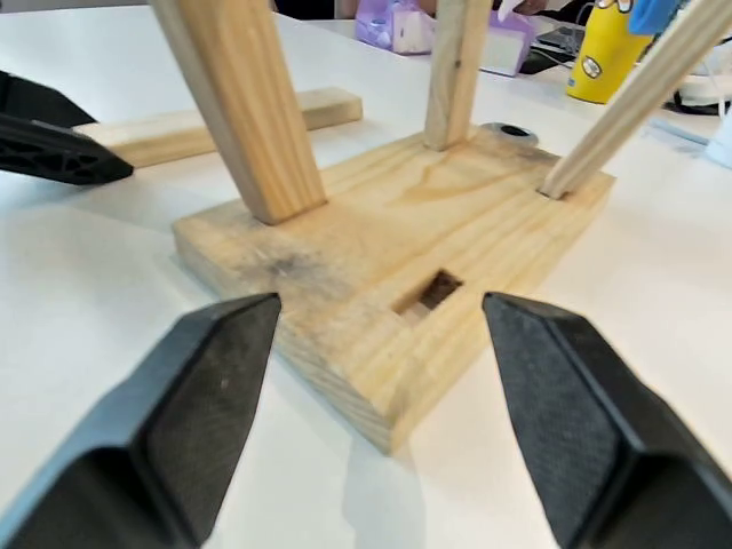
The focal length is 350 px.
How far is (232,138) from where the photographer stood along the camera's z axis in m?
0.146

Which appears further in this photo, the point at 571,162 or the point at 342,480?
the point at 571,162

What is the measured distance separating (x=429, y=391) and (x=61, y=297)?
0.520 feet

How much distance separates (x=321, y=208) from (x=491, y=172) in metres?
0.120

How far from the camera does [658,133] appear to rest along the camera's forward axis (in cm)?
40.2

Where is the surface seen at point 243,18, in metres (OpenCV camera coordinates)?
(-0.047, -0.100, 0.127)

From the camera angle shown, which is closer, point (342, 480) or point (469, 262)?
point (342, 480)

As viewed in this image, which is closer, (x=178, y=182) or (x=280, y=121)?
(x=280, y=121)

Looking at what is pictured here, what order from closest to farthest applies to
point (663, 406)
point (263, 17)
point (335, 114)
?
point (663, 406) < point (263, 17) < point (335, 114)

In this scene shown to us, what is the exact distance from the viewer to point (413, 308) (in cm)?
14.7

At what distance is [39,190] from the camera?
0.199 m

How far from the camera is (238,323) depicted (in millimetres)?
76

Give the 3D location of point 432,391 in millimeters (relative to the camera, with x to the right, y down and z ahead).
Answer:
(22, 35, 123)

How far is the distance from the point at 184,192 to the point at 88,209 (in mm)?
50

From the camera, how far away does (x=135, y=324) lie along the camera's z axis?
0.142 m

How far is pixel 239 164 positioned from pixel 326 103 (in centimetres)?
18.2

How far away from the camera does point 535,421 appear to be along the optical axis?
7.1 cm

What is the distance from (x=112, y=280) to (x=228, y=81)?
0.331 ft

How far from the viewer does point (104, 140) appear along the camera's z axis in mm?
221

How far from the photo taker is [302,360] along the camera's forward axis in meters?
0.127

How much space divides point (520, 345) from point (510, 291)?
8.5 cm

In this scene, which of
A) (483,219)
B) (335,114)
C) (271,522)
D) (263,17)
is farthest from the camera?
(335,114)

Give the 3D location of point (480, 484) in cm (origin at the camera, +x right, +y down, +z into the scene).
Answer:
(3.5, 6.1, 11.0)
